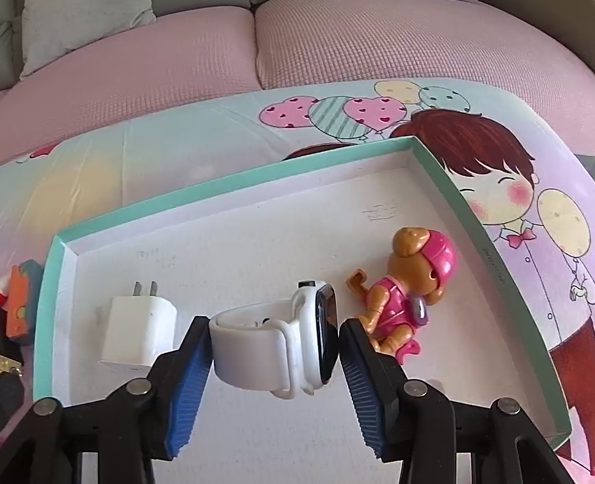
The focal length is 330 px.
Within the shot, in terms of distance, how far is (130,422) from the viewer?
5.9 cm

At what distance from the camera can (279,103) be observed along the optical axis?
1.035 feet

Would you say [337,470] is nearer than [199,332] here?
No

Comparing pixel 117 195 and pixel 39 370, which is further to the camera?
pixel 117 195

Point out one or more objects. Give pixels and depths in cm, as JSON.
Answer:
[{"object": "white smartwatch", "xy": [282, 343], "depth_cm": 8.9}]

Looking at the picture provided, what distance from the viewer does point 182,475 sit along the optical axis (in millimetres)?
137

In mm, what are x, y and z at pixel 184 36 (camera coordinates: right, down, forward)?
(-208, -392, 506)

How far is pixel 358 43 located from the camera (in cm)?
40.6

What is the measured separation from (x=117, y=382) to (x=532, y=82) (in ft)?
2.123

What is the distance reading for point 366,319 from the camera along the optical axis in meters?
0.155

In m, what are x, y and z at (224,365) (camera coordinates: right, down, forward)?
(-0.023, 0.039, 0.097)

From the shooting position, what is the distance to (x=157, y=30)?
54.2 cm

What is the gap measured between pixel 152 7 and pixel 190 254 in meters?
0.766

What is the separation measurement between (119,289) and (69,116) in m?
0.354

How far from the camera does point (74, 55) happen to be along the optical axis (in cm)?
52.8

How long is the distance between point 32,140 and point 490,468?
584 mm

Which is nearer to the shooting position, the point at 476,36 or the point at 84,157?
the point at 84,157

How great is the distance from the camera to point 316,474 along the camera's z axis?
0.137m
